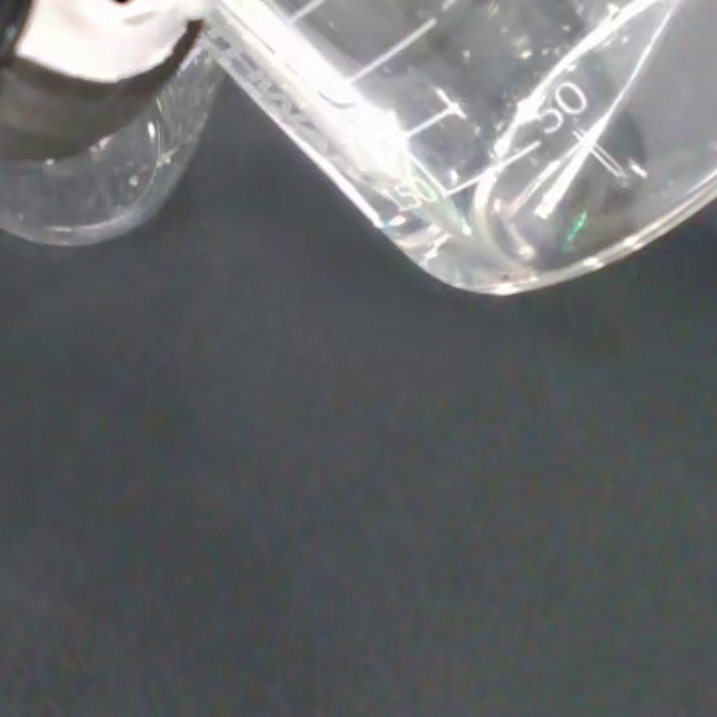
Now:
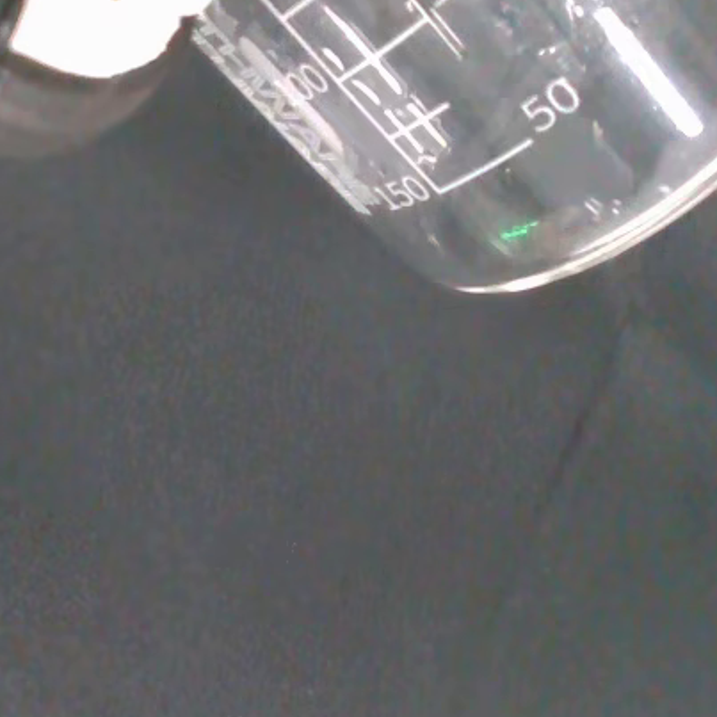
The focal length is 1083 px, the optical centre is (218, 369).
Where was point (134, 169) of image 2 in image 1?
[347, 311]
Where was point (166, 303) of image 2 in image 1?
[403, 440]
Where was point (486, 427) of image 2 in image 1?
out of view
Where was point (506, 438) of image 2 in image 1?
out of view
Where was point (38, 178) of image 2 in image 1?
[251, 335]
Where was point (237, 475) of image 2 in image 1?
[518, 621]
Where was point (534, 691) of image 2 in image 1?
out of view
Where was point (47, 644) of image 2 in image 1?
out of view
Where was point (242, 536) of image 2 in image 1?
[538, 691]
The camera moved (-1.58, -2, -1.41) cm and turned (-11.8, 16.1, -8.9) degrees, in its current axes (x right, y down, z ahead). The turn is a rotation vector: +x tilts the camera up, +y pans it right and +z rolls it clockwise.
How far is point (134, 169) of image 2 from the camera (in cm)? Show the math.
Match in image 1: (347, 311)
Lens distortion: small
With the camera's turn undone = (347, 311) rotated by (11.8, -16.1, 8.9) degrees = (66, 78)
Shift in y = 78 - 169 = -91 px
Pixels from centre = 78 - 369 = -291 px
Depth = (focal length × move down - pixels from centre × move ahead) / shift = (1083 × (-2) - (-291) × (-1.41)) / (-91) = (-2166 - 410.31) / (-91) = -2576.31 / (-91) = 28.3 cm
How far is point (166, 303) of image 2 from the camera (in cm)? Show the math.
Match in image 1: (403, 440)
Lens distortion: small
With the camera's turn undone = (403, 440) rotated by (11.8, -16.1, 8.9) degrees = (101, 220)
Shift in y = 220 - 303 = -83 px
Pixels from centre = 220 - 369 = -149 px
Depth = (focal length × move down - pixels from centre × move ahead) / shift = (1083 × (-2) - (-149) × (-1.41)) / (-83) = (-2166 - 210.09) / (-83) = -2376.09 / (-83) = 28.6 cm
